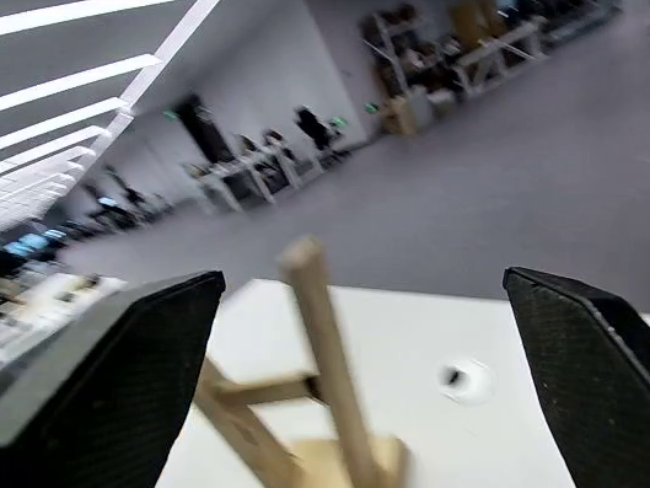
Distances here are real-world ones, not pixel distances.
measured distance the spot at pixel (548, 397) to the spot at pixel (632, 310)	3 cm
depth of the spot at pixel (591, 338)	6 cm
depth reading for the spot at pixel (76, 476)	5 cm
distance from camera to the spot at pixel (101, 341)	6 cm
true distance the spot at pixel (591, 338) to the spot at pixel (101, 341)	8 cm
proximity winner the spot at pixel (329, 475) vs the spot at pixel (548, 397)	the spot at pixel (548, 397)
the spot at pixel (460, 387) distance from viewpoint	36 cm
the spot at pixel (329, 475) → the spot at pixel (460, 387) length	15 cm
